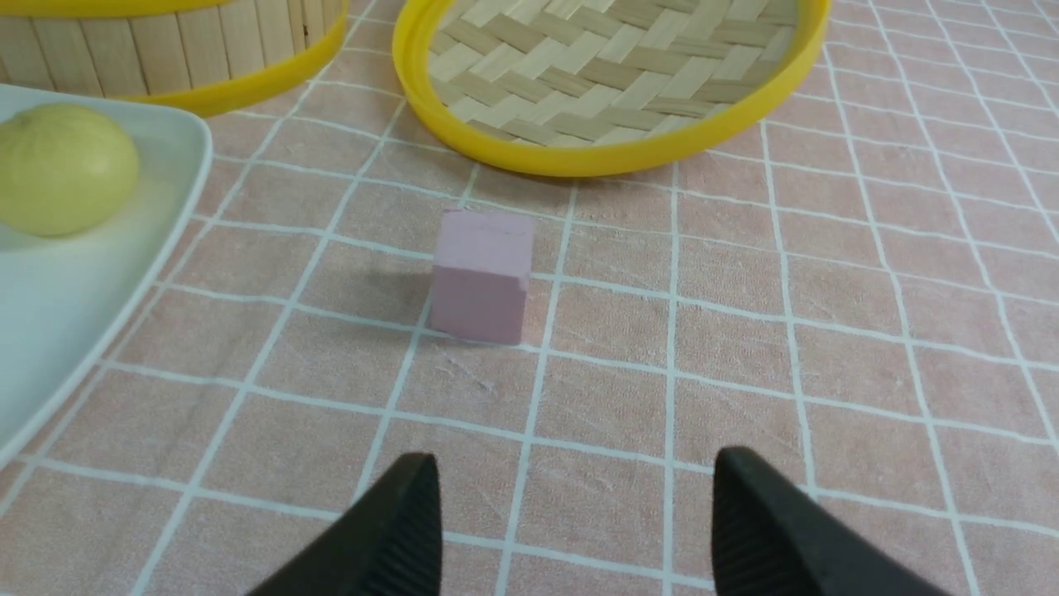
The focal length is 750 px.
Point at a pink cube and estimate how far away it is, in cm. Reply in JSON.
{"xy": [483, 253], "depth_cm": 26.5}
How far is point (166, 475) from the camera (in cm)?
23.1
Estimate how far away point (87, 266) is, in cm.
28.1
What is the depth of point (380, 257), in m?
0.31
